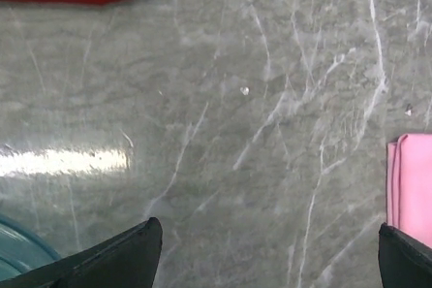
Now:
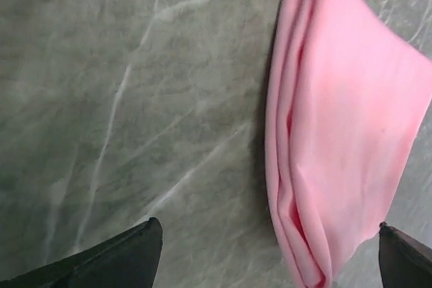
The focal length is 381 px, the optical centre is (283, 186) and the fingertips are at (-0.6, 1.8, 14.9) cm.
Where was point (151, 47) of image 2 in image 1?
[322, 185]
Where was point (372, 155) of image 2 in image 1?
out of view
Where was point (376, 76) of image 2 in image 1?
out of view
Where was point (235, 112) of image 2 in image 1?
[372, 209]
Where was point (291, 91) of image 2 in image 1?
[397, 197]
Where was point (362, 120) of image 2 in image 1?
out of view
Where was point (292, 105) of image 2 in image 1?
[399, 205]
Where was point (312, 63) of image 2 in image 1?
[406, 181]
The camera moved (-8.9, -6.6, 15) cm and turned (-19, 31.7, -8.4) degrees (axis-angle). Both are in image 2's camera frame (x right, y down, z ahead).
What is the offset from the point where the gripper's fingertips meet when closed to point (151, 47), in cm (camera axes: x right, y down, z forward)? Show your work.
Same point in image 1: (322, 185)
Lens distortion: small
Corrected for the turn = (322, 185) rotated by (19, -31.7, 8.4) degrees = (103, 32)
Shift in x = 103 - 151 = -48 px
Pixels from centre = 103 - 283 = -180 px
Depth = (focal length * move right - pixels from centre * move ahead) / shift = (381 * (-8.9) - (-180) * 15) / (-48) = (-3390.9 - (-2700)) / (-48) = -690.9 / (-48) = 14.4 cm
Right of the camera = (x - centre x) * depth / focal length = (151 - 283) * 14.4 / 381 = -5.0 cm
Down from the camera = (y - centre y) * depth / focal length = (47 - 186) * 14.4 / 381 = -5.3 cm
From the fingertips = (right, down, depth) - fingertips = (-5.0, -5.3, 14.4) - (-0.6, 1.8, 14.9) = (-4.4, -7.1, -0.5) cm
Would closing now pinch that exact spot? no
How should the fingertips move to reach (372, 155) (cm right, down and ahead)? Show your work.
Same point in image 1: out of view, so can't triangulate
Depth by eye: about 33.4 cm
Right of the camera = (x - centre x) * depth / focal length = (372 - 283) * 33.4 / 381 = 7.8 cm
Down from the camera = (y - centre y) * depth / focal length = (155 - 186) * 33.4 / 381 = -2.7 cm
From the fingertips = (right, down, depth) - fingertips = (7.8, -2.7, 33.4) - (-0.6, 1.8, 14.9) = (8.4, -4.5, 18.5) cm
Would closing now pinch that exact spot? no
